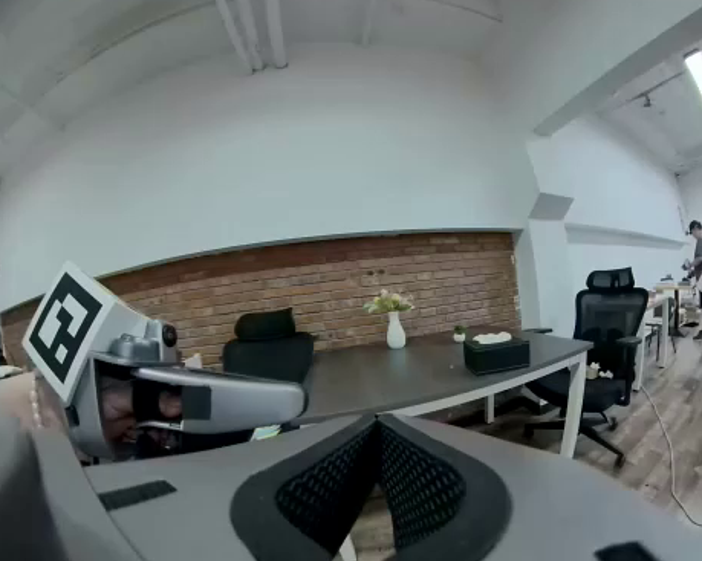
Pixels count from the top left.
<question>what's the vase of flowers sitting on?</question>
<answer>the dark-topped desk</answer>
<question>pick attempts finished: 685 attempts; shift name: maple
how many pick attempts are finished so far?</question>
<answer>685 pick attempts are finished.</answer>
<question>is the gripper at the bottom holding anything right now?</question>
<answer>no, its fingers don't seem to be holding anything.</answer>
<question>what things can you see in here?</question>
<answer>desk, office chairs, flower vase, tissue box, small plant, grippers</answer>
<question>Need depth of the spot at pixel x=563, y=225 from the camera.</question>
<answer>Approx. 1.34 m</answer>
